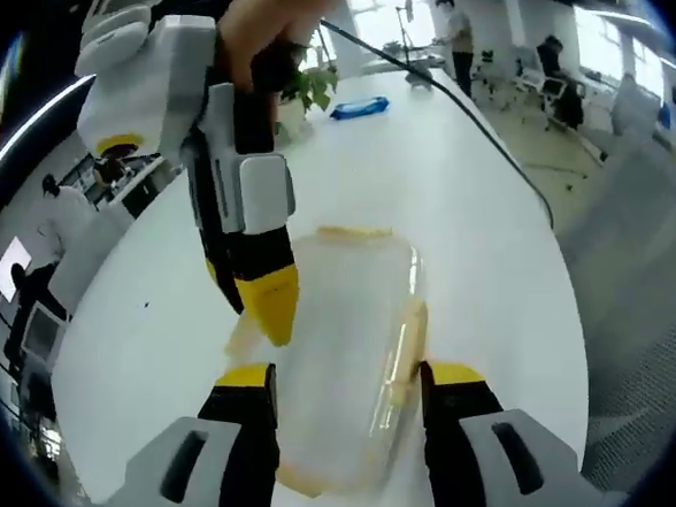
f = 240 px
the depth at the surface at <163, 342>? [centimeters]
25.9 cm
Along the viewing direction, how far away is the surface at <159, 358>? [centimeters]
24.2 cm
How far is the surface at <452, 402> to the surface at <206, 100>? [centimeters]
14.8 cm
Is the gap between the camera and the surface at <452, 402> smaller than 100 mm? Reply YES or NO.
YES
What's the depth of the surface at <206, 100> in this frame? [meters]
0.077 m
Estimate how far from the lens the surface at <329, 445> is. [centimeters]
14.4 cm
